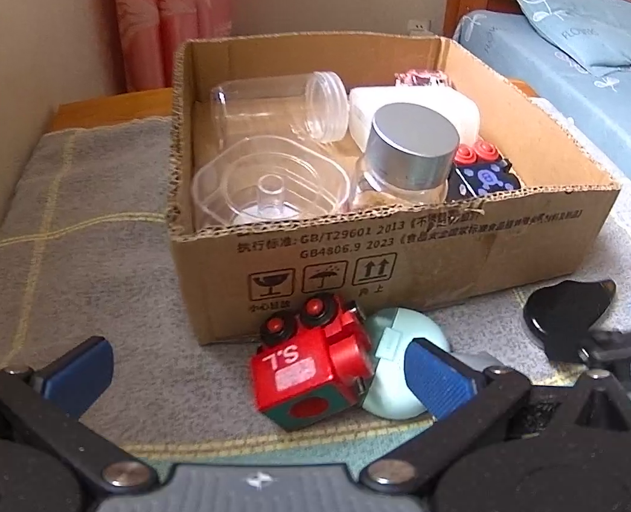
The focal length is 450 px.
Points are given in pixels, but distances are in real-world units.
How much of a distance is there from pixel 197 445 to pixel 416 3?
147.9cm

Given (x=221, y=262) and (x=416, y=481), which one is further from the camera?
(x=221, y=262)

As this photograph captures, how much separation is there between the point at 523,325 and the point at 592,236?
7.2 cm

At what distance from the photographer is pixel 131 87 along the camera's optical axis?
66.8 centimetres

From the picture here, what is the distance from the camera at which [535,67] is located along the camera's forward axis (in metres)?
0.89

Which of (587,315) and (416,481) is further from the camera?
(587,315)

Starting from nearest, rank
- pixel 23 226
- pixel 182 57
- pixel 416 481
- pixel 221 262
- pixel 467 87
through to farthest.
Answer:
1. pixel 416 481
2. pixel 221 262
3. pixel 23 226
4. pixel 182 57
5. pixel 467 87

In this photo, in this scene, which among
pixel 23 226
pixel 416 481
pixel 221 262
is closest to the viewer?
pixel 416 481

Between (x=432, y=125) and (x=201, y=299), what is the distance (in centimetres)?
12.6

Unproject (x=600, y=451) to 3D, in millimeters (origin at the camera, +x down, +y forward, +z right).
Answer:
(33, 59, 49)

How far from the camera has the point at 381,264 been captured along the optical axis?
20.4 cm

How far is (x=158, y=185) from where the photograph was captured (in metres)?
0.29

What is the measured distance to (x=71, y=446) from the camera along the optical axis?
62mm

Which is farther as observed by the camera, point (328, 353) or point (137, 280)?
point (137, 280)

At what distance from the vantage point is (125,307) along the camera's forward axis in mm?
229

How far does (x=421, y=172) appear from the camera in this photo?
7.08 inches

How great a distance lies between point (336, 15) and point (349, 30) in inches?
2.78

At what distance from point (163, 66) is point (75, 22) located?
0.20m

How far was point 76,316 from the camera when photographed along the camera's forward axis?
0.725 ft

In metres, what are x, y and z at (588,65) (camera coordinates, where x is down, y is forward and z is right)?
(-0.460, 0.907, 0.705)

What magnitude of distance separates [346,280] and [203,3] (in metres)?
0.66

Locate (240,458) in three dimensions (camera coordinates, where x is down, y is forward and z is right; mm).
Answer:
(90, 183, -31)

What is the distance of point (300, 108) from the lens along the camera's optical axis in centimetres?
30.4
